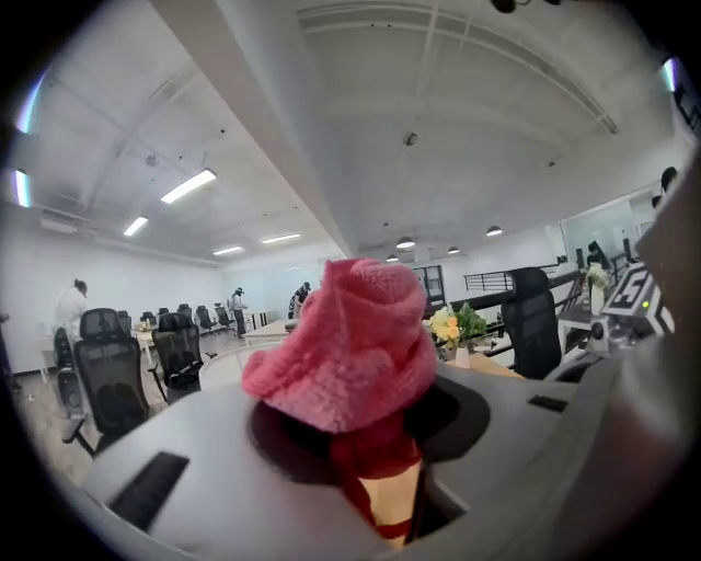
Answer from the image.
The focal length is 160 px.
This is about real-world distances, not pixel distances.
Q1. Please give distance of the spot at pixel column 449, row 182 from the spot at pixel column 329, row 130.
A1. Straight line: 293.3cm.

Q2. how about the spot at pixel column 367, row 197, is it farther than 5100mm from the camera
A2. No.

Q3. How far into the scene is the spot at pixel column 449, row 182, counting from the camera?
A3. Approximately 338.8cm.

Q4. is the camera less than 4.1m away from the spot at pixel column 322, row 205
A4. Yes.

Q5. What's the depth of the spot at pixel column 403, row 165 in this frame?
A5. Its depth is about 287.2cm.

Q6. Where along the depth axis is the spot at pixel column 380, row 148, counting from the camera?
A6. Around 240.1cm.

